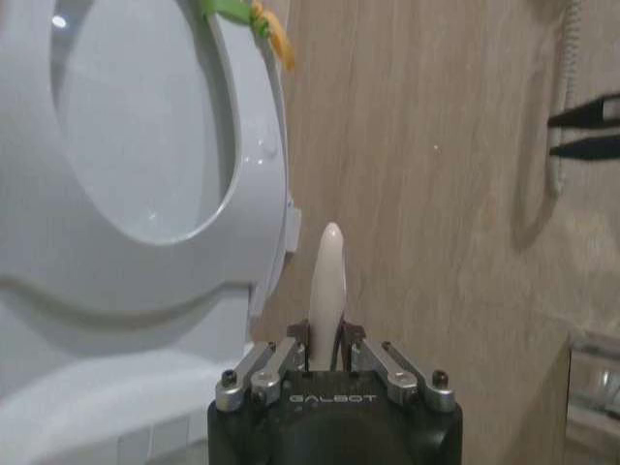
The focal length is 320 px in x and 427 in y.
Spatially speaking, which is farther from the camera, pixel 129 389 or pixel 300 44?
pixel 300 44

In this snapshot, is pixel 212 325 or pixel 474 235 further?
pixel 474 235

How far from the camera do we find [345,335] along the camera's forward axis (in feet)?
0.619

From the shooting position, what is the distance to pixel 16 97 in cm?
25.5

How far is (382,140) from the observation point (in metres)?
0.729

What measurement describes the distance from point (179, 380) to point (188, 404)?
0.094 ft

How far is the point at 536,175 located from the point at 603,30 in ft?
0.600

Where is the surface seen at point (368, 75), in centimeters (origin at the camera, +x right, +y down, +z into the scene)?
(13.6, -29.3, 76.7)

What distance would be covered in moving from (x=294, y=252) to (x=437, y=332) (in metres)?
0.403

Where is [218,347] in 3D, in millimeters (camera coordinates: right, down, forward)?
(-134, 120, 446)

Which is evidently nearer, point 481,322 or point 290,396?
point 290,396

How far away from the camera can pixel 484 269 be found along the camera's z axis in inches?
22.54

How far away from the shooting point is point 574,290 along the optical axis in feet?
1.586

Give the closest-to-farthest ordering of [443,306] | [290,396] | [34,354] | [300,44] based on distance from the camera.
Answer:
[290,396], [34,354], [443,306], [300,44]

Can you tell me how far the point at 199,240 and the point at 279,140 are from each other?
17.2 cm

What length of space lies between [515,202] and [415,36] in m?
0.350

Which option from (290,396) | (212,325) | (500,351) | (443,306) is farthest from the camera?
(443,306)

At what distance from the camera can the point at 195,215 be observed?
1.391 feet

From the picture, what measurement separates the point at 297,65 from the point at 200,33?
507 mm

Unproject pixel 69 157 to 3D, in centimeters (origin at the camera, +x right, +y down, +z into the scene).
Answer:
(-21.8, -5.2, 28.0)

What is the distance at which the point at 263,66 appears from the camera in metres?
0.488

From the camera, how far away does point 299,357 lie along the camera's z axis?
0.565 feet

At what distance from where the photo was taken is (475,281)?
1.907 feet
